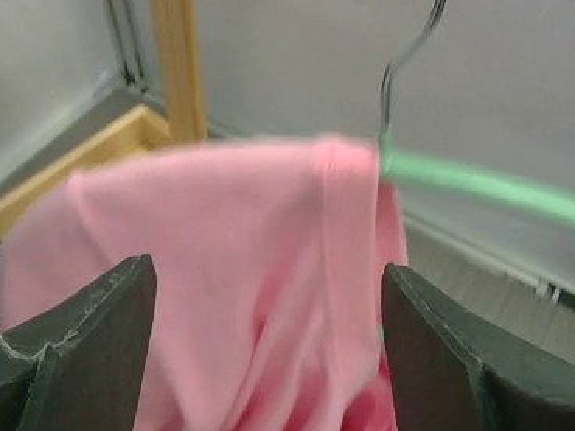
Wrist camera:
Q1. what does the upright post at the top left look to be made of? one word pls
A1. Wood

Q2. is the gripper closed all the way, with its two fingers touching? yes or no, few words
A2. No, they're apart.

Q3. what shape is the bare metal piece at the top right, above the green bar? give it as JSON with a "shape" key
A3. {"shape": "hook"}

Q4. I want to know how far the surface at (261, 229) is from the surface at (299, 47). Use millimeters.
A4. 529 millimetres

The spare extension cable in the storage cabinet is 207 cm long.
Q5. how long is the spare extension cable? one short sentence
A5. The spare extension cable is 207 cm long.

